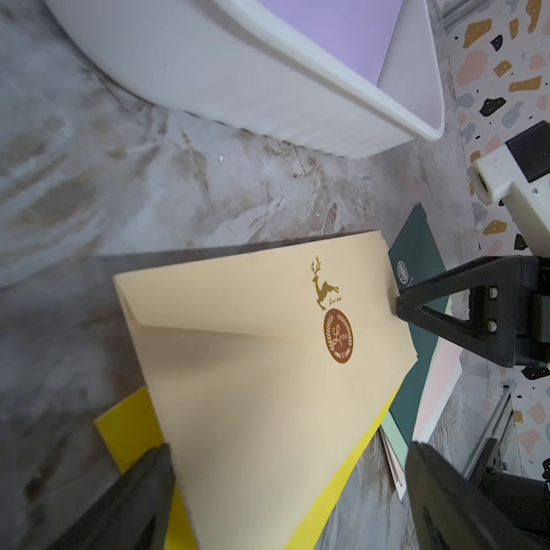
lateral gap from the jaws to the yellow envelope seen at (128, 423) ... left: 5.3cm
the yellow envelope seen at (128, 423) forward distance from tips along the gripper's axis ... 0.9cm
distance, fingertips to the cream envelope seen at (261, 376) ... 4.3cm
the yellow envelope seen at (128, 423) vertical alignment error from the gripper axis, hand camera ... up: 0.5cm
